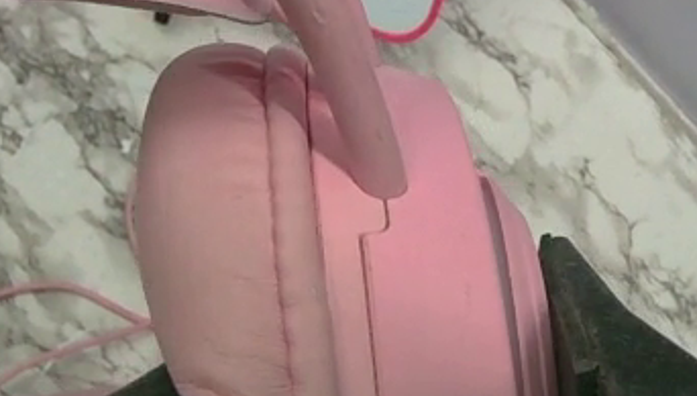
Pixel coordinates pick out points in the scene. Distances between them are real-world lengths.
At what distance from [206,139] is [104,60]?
0.466 m

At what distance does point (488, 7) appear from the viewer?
23.90 inches

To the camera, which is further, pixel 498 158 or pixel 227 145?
pixel 498 158

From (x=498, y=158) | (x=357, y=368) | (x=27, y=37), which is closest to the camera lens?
(x=357, y=368)

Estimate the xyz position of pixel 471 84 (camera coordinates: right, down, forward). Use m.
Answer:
(0.083, -0.076, 0.583)

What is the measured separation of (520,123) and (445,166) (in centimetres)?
49.3

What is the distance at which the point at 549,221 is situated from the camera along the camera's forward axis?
1.836 feet

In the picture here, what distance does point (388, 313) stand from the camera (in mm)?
89

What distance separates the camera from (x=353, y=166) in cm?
9.5

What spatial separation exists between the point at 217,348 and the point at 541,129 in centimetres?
51.2

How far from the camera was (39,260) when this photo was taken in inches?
19.45

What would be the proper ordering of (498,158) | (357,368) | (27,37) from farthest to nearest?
(498,158) > (27,37) > (357,368)

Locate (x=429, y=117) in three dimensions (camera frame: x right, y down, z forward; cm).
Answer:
(1.0, -1.0, 10.6)

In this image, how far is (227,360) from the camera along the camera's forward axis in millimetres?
92

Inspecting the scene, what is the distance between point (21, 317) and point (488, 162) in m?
0.281

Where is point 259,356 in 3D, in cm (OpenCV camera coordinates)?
(-0.9, 1.6, 9.3)

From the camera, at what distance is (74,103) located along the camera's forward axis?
52.6 centimetres

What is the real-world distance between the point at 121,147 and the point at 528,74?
26.6 cm

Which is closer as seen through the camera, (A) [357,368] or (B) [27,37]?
(A) [357,368]

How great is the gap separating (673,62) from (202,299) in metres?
0.580

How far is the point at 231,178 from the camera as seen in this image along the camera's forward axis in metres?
0.093

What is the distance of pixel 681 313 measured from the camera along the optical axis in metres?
0.557
